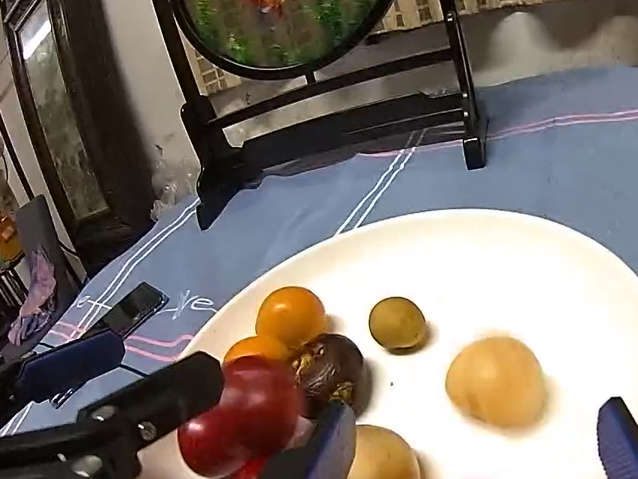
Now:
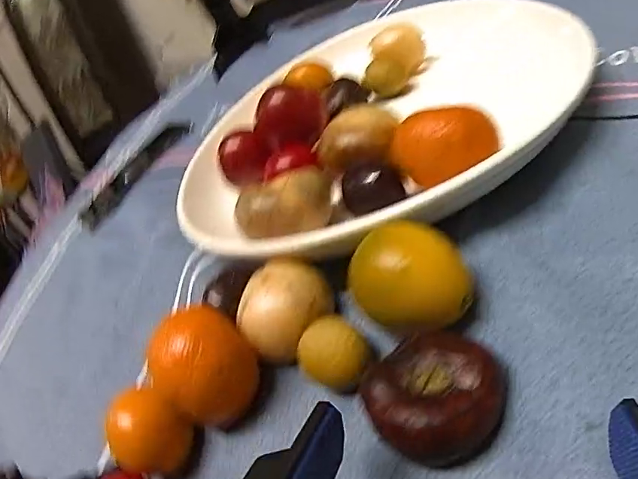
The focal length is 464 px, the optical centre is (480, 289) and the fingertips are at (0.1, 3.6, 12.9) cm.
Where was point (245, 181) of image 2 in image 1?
[212, 474]
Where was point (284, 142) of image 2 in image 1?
[253, 455]
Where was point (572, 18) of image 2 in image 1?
[626, 268]
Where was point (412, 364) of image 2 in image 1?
out of view
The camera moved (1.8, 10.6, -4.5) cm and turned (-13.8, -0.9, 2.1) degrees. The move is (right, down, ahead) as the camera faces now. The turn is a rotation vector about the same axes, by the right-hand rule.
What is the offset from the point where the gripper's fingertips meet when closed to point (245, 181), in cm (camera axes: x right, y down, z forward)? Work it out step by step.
Match in image 1: (212, 474)
Lens distortion: too large to triangulate
Estimated depth ≈ 23.6 cm
Right of the camera ≈ -13.4 cm
Down from the camera ≈ -6.2 cm
Offset = (right, down, depth) - fingertips = (-13.4, -6.2, 23.6) - (0.1, 3.6, 12.9) = (-13.5, -9.8, 10.7) cm
If I closed now, would that point be between the fingertips? no
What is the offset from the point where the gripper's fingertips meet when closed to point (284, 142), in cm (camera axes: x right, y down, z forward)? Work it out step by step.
Match in image 1: (253, 455)
Lens distortion: too large to triangulate
Estimated depth ≈ 22.3 cm
Right of the camera ≈ -10.5 cm
Down from the camera ≈ -7.8 cm
Offset = (right, down, depth) - fingertips = (-10.5, -7.8, 22.3) - (0.1, 3.6, 12.9) = (-10.6, -11.4, 9.4) cm
If I closed now, would that point be between the fingertips? no
